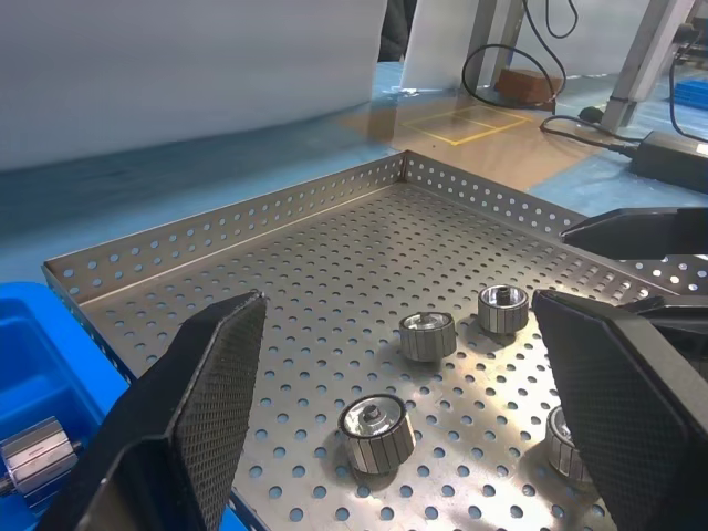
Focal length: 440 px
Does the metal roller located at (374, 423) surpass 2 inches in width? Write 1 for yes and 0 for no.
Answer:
0
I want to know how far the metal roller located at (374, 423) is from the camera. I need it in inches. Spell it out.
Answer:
Nine inches
